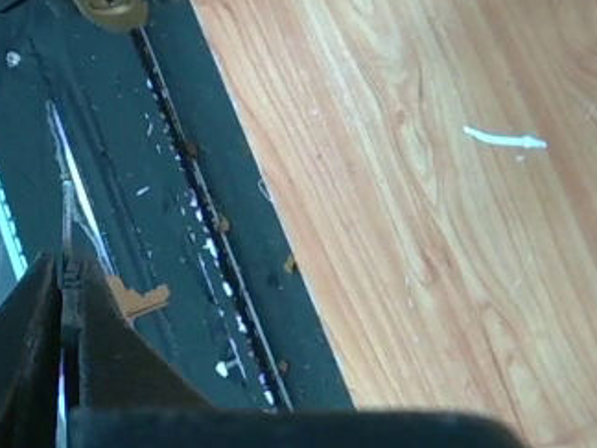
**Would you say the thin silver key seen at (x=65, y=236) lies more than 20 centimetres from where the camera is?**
yep

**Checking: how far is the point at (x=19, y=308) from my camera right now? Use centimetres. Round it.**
11 centimetres

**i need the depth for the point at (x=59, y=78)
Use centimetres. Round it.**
45 centimetres

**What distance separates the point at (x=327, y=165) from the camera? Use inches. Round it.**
16 inches

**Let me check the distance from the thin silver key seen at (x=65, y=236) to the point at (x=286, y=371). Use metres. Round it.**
0.14 metres

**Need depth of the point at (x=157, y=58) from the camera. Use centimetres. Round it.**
45 centimetres

